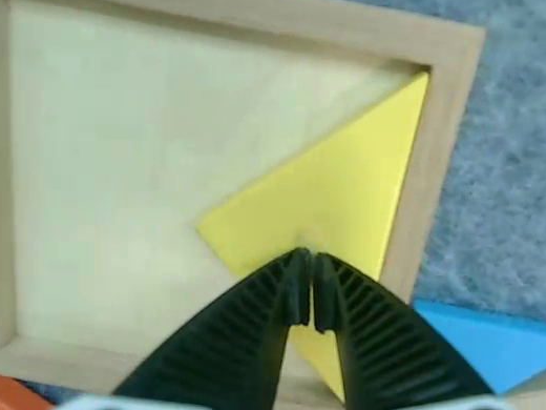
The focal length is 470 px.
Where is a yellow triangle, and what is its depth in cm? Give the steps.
Position in the image: (340, 176)
Edges: (310, 149), (382, 261)
Apparent size = sqrt((382 - 310)^2 + (261 - 149)^2) = 133 px
True size: about 3.5 cm
Depth = focal length * true size / apparent size = 470 * 3.5 / 133 = 12.4 cm
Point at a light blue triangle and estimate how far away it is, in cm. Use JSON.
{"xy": [497, 342], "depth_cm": 12.8}
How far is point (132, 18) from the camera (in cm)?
11.4
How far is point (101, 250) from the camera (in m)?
0.133
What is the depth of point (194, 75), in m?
0.117
